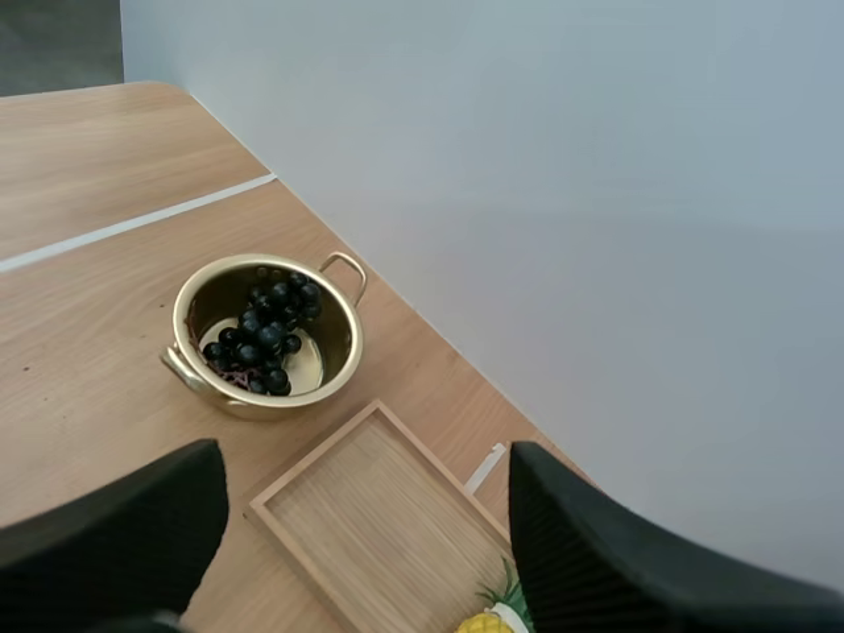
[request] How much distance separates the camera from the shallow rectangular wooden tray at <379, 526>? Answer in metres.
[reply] Close to 0.451 m.
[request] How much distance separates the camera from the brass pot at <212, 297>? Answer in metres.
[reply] Close to 0.484 m.
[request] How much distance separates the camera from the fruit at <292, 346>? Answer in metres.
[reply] Close to 0.500 m.
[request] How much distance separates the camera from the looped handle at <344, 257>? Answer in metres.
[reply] Close to 0.516 m.
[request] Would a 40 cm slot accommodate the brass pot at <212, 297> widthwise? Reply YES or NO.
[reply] YES
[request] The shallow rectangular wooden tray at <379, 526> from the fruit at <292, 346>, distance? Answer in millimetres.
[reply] The distance is about 188 mm.
